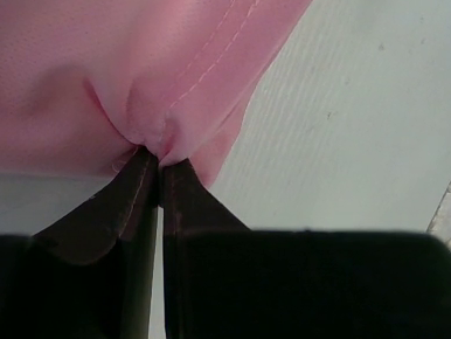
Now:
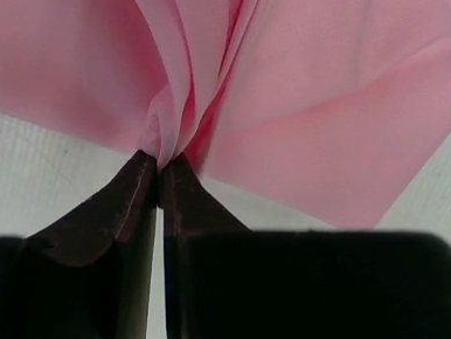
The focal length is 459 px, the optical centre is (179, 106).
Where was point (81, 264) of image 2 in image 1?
on the gripper
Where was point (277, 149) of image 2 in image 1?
out of view
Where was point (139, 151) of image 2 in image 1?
on the gripper
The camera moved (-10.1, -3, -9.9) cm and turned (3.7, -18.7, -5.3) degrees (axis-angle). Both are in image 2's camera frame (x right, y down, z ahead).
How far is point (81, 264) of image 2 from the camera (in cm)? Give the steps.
Same point in image 1: it moves with the camera, so can't triangulate
Estimated depth ≈ 4.2 cm
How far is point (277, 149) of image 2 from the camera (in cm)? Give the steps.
Same point in image 1: out of view, so can't triangulate
Estimated depth ≈ 21.1 cm
